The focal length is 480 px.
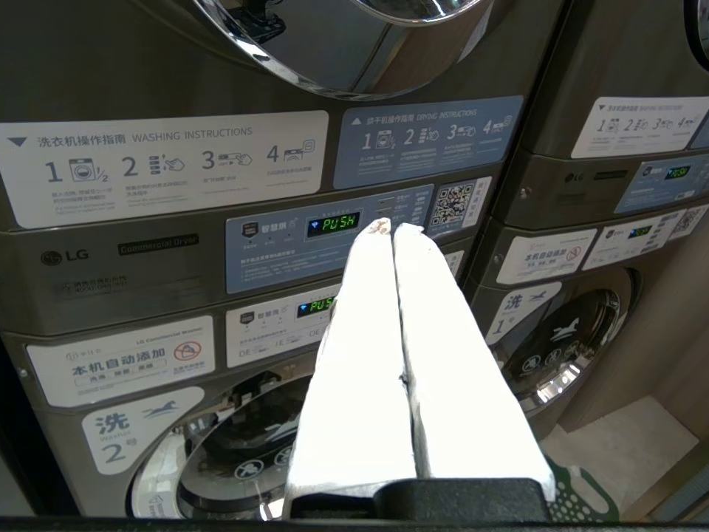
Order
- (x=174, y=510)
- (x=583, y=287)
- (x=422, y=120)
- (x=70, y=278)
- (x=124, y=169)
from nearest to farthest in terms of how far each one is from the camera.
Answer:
(x=124, y=169)
(x=70, y=278)
(x=422, y=120)
(x=174, y=510)
(x=583, y=287)

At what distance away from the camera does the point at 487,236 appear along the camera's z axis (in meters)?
0.845

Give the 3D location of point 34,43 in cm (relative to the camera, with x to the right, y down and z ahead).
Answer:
(-22.5, -15.6, 33.3)

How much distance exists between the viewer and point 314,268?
608mm

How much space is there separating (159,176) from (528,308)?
2.507 feet

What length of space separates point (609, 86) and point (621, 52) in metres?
0.045

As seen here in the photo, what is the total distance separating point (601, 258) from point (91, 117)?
0.922 metres

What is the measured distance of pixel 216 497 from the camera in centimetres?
86.4

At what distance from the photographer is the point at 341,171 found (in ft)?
1.759

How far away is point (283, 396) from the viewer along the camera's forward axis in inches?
30.74

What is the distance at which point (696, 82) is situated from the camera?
74.9 centimetres

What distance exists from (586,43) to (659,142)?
0.281 meters

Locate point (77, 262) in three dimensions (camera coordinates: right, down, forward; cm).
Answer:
(-26.2, -0.3, 44.9)

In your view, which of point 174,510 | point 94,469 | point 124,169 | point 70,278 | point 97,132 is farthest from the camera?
point 174,510

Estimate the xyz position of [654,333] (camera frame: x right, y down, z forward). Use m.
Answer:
(0.918, 0.207, 1.480)

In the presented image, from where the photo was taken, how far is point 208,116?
42.3 cm

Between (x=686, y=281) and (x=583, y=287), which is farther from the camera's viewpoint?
(x=686, y=281)

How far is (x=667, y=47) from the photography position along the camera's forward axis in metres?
0.673

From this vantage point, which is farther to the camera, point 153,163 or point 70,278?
point 70,278

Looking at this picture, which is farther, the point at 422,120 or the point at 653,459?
the point at 653,459

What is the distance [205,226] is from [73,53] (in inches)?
7.48

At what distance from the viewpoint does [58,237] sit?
16.75 inches

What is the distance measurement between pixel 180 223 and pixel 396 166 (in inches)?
10.03
